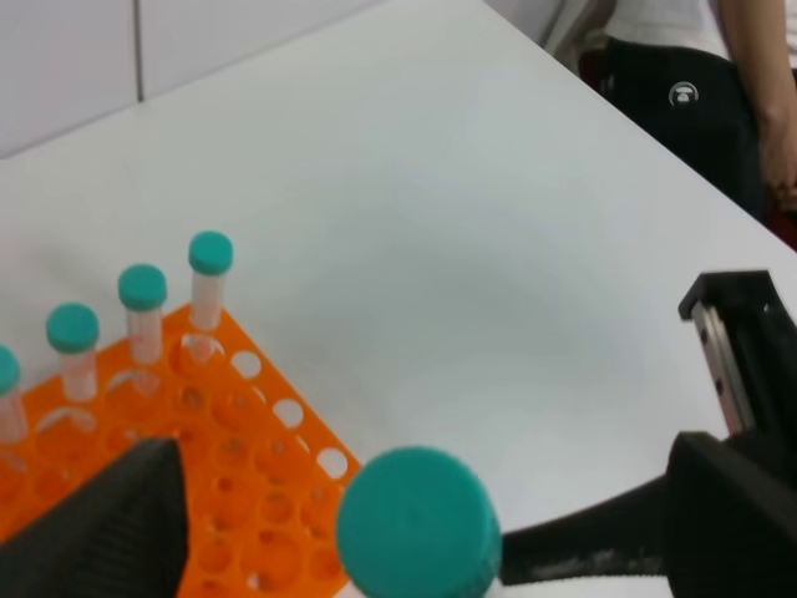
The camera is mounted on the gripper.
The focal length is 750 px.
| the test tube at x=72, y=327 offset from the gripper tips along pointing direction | 7.0 in |
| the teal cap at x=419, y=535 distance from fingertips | 1.5 in |
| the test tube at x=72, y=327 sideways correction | Left by 5.4 in |
